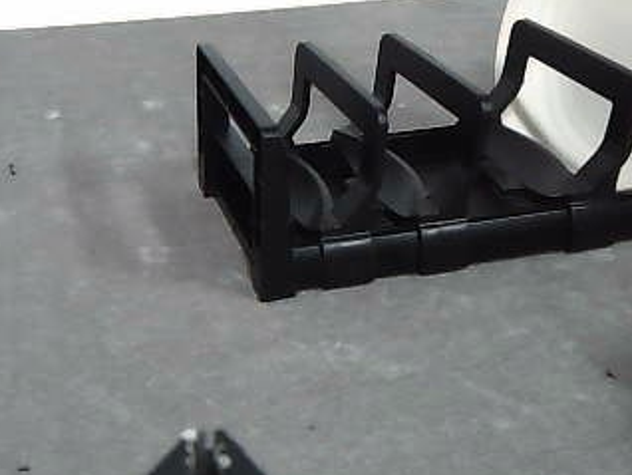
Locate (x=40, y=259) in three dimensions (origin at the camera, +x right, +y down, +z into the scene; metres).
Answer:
(-0.128, 0.010, 0.408)

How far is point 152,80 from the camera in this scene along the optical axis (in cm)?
62.0

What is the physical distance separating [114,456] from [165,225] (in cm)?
16.4

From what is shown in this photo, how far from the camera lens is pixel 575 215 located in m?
0.427

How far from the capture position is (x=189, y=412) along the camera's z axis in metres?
0.322

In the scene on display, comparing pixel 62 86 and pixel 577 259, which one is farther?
pixel 62 86

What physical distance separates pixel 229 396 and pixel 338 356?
0.049 meters

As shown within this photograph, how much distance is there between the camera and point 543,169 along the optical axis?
46.0cm

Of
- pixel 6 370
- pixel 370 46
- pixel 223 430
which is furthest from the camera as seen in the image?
pixel 370 46

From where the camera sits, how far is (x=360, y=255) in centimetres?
39.9

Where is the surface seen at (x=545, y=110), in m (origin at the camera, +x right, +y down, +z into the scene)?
(0.121, -0.067, 0.506)

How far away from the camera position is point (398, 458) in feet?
1.014

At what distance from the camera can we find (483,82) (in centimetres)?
64.4

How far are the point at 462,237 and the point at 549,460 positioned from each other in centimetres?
12.5

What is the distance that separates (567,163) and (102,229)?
0.752 ft

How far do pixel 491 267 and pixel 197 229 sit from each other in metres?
0.139

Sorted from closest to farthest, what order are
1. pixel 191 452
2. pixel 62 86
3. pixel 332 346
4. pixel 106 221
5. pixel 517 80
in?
pixel 191 452 < pixel 332 346 < pixel 106 221 < pixel 517 80 < pixel 62 86

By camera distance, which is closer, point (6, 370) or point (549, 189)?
point (6, 370)

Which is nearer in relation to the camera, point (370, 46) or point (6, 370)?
point (6, 370)

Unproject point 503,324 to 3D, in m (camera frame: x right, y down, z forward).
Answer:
(0.076, 0.036, 0.382)

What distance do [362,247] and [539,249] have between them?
8.9cm

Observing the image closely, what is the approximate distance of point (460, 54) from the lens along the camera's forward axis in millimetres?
690

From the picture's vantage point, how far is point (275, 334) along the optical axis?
1.206 feet
